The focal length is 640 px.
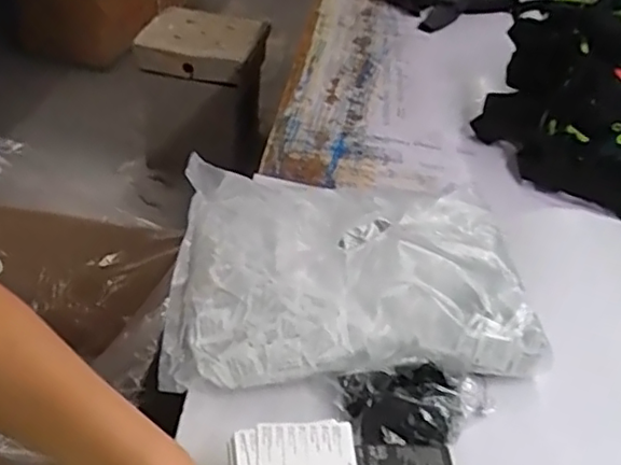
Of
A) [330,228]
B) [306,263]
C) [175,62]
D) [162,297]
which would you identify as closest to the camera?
[306,263]

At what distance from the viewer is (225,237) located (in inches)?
32.70

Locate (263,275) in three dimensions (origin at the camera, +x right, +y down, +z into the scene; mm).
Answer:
(-57, 52, 781)

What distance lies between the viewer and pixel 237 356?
72.0 cm

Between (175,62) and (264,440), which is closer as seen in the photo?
(264,440)

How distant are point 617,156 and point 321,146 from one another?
531mm

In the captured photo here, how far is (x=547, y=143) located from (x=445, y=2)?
3.219 feet

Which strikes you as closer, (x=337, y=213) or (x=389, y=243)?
(x=389, y=243)

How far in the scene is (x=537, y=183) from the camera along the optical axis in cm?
121.1

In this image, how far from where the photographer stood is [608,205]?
3.874ft

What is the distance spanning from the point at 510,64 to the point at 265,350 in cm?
99.1

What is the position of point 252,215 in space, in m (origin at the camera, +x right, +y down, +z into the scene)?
(-0.076, -0.022, 0.851)

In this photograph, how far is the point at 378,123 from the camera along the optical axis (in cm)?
130.8

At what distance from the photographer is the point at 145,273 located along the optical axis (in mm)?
1131

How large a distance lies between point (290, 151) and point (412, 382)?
23.45 inches

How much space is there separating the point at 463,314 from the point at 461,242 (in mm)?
177

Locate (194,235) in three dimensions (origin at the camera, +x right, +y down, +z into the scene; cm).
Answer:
(-15.8, 0.4, 87.9)

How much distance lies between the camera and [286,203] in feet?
3.002

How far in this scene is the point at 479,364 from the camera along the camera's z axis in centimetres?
76.3

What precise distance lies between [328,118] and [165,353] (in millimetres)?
699

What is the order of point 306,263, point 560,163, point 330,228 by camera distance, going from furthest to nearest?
point 560,163
point 330,228
point 306,263

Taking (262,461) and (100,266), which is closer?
(262,461)

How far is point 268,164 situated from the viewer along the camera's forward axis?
1.120 meters
